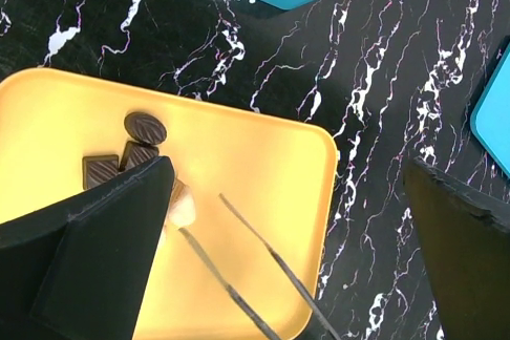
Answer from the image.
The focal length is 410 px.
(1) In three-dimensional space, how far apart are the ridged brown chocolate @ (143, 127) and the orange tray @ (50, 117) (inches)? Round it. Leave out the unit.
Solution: 3
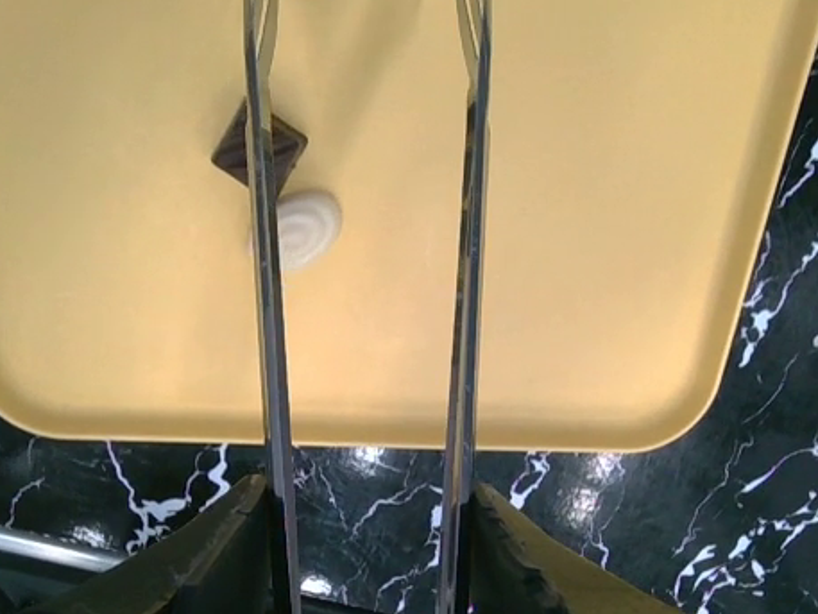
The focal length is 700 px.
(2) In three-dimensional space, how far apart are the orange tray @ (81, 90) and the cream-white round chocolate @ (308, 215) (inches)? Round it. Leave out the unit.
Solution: 3
